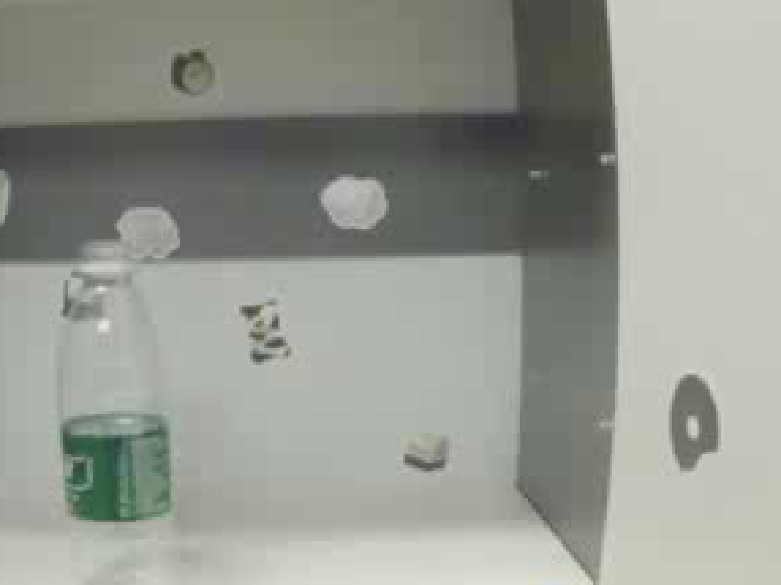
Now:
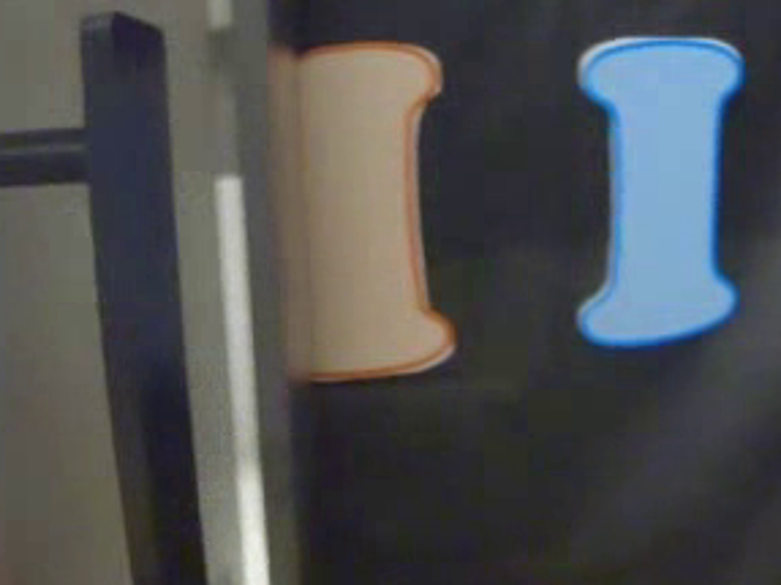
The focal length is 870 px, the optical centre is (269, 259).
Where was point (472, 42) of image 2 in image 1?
hidden
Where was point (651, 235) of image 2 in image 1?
out of view
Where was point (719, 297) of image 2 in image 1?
out of view
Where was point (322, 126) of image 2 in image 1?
hidden
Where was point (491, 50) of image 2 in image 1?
hidden
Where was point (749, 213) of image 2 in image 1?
out of view
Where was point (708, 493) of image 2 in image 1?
out of view
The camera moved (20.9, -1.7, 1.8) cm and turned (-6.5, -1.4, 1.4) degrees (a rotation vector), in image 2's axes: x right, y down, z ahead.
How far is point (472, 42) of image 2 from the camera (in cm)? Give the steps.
Same point in image 1: hidden, so can't triangulate
Depth by eye ≈ 67.8 cm
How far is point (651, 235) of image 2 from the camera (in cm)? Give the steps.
Same point in image 1: out of view, so can't triangulate
Depth by eye ≈ 70.4 cm
